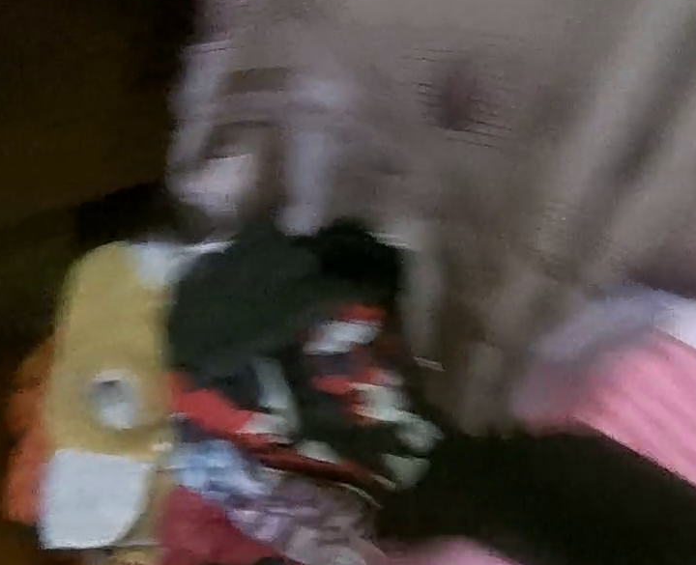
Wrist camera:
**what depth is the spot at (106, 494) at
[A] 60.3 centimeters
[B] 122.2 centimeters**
A

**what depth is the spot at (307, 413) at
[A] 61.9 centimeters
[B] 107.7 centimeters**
A

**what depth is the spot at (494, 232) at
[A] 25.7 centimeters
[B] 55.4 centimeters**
B

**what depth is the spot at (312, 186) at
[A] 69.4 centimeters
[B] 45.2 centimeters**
A

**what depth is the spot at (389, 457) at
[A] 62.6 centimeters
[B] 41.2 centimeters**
A

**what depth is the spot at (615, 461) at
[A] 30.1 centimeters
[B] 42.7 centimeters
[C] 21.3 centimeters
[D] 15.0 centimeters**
A

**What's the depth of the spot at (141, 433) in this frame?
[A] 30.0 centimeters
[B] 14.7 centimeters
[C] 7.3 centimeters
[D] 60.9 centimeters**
D

